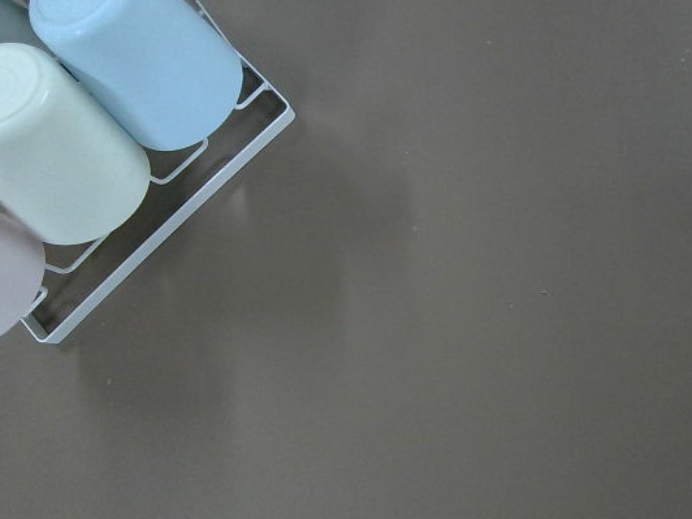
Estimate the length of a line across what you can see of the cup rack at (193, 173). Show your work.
True size ≈ 23.1 cm
Edge pixels: (25, 324), (269, 85)
Size in pixels = √((269 − 25)² + (324 − 85)²) = 342 px
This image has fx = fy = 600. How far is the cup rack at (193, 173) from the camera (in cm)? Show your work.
Depth = focal length × true size ÷ size in pixels = 600 × 23.1 ÷ 342 = 40.5 cm
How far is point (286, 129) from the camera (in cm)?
41.8
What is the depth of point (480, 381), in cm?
36.8
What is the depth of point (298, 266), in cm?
39.7
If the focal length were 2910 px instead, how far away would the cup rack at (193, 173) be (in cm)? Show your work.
Depth = focal length × true size ÷ size in pixels = 2910 × 23.1 ÷ 342 = 196.6 cm
